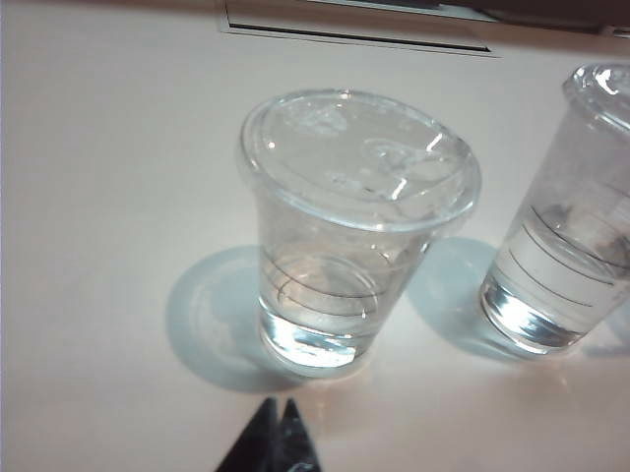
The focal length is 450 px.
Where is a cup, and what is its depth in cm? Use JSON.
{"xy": [359, 179], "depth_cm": 16.5}
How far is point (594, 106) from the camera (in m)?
0.190
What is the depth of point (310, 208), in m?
0.149
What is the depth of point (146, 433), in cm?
20.4
